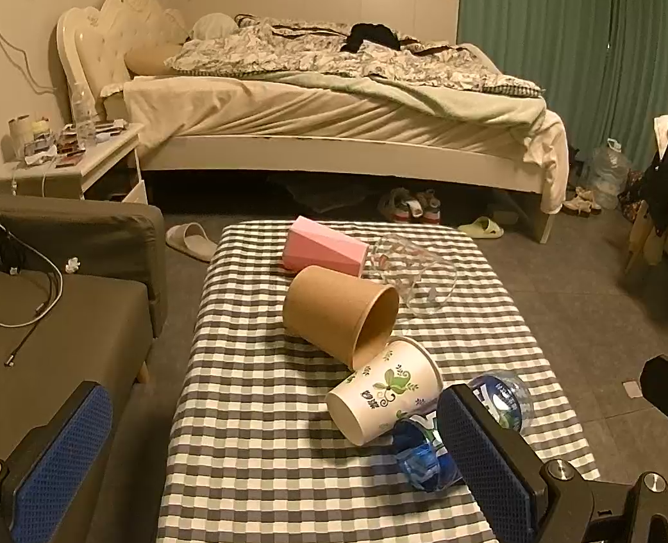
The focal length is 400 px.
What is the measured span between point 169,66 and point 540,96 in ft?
5.08

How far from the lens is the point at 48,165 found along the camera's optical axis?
0.87 m

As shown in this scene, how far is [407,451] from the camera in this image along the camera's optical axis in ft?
0.91

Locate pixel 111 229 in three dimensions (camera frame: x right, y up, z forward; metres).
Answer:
(-0.468, 0.090, 0.737)

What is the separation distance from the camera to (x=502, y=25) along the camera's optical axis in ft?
8.05

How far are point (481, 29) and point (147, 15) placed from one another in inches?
92.98

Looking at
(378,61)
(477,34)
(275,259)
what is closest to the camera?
(275,259)

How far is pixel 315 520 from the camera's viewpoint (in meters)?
0.25

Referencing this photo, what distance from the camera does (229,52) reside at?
1.40m

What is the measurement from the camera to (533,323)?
49.29 inches

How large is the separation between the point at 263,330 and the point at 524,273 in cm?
140.0

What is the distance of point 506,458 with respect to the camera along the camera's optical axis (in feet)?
0.25

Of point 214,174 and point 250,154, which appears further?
point 214,174

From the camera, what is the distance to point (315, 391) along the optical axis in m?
0.35

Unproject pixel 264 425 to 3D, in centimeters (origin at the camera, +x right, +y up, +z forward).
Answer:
(-5.7, -13.2, 31.7)

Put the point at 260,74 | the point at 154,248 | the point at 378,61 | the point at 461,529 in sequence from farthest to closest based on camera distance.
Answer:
1. the point at 378,61
2. the point at 260,74
3. the point at 154,248
4. the point at 461,529

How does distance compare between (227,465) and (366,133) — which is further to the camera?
(366,133)

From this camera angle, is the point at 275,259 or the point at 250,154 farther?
the point at 250,154

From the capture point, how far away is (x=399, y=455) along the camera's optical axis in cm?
28.8

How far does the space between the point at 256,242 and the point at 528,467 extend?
0.51m

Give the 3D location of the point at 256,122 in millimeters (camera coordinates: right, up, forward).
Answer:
(-277, 557, 1372)

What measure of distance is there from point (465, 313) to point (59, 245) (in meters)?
0.84

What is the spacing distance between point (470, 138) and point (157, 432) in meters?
1.46
